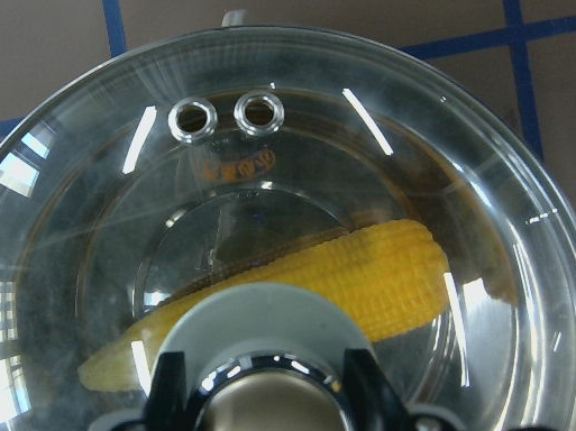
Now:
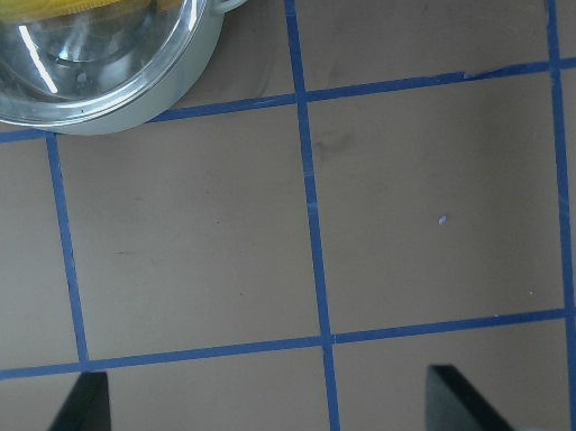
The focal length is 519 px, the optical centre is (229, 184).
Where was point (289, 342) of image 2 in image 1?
out of view
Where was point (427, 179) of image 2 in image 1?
out of view
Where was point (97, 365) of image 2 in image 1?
out of view
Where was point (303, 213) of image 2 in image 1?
out of view
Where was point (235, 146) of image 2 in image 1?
out of view
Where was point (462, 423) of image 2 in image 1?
on the gripper
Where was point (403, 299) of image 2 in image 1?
out of view
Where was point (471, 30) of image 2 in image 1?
out of view
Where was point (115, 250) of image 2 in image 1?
out of view
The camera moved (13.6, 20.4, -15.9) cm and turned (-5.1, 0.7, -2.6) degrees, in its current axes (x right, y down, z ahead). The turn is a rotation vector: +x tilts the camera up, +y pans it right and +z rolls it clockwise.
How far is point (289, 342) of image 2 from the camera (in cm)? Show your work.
In image 1: out of view, so can't triangulate
Depth ~ 51.5 cm
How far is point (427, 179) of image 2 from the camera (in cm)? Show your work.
In image 1: out of view, so can't triangulate
Depth ~ 49.4 cm
